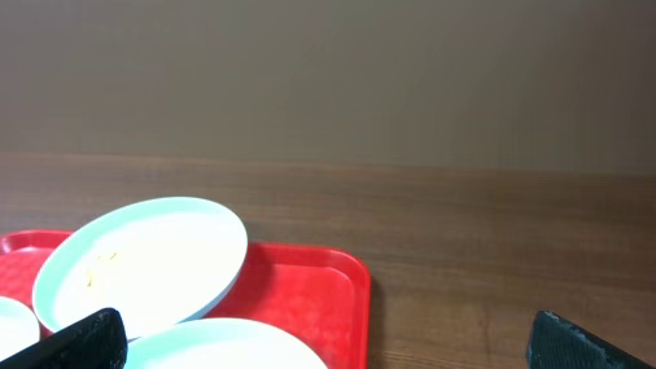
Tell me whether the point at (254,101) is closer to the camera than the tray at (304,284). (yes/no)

no

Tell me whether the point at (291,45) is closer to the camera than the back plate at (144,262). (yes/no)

no

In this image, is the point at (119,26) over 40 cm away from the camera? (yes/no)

yes

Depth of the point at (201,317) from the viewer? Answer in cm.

I'd estimate 32.5 cm.

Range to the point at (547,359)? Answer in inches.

Close to 3.5 in.

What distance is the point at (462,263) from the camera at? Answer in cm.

It's roughly 40.6 cm from the lens.

